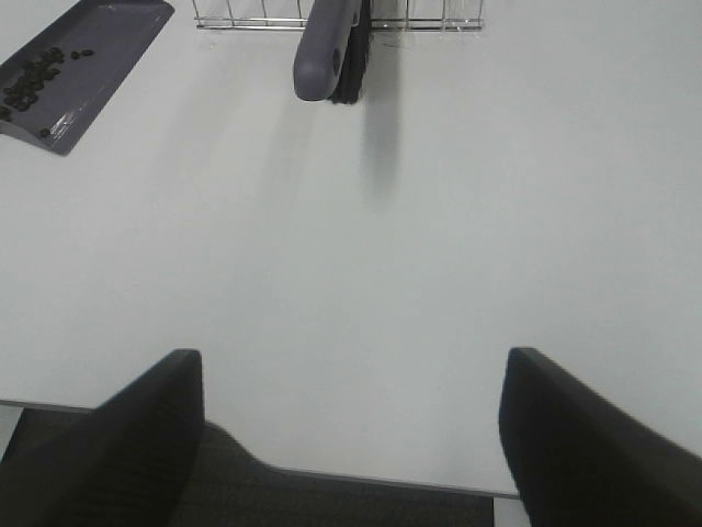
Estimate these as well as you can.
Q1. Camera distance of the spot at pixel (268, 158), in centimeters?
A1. 48.1 cm

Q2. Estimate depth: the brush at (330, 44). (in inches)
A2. 13.6 in

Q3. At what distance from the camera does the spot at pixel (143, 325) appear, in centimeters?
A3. 40.1 cm

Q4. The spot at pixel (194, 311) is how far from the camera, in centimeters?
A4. 40.5 cm

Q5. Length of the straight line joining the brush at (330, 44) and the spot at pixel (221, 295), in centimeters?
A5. 19.5 cm

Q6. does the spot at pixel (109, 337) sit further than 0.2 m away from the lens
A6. yes

